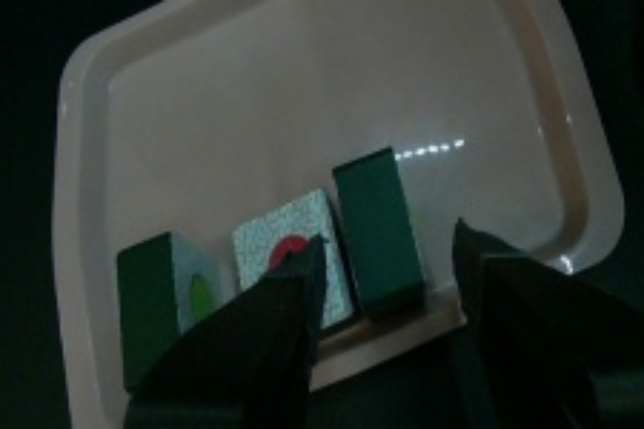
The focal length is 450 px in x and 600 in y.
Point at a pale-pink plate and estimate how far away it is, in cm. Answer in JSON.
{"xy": [259, 95], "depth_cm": 21.6}
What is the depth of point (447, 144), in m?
0.200
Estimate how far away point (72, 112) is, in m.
0.212
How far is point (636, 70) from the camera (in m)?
0.201
